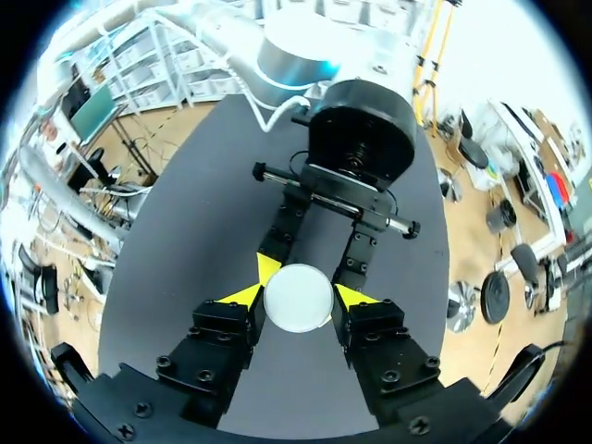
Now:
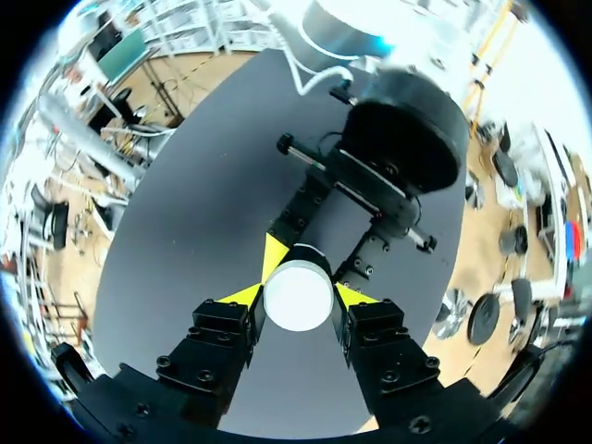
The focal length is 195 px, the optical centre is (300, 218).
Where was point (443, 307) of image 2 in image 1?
[451, 302]
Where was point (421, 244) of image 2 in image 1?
[406, 231]
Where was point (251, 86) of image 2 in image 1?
[218, 132]
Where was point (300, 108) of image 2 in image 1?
[268, 145]
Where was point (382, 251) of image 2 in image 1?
[370, 245]
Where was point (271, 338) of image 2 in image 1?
[287, 369]
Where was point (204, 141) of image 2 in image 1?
[183, 190]
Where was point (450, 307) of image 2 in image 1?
[458, 300]
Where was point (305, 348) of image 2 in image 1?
[325, 371]
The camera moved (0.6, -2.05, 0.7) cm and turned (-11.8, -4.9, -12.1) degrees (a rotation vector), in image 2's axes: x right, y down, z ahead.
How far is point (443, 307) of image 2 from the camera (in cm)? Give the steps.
Same point in image 1: (451, 302)
Lens distortion: too large to triangulate
Estimated depth ≈ 95.1 cm
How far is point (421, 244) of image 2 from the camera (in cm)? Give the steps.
Same point in image 1: (406, 231)
Lens distortion: too large to triangulate
Estimated depth ≈ 13.4 cm
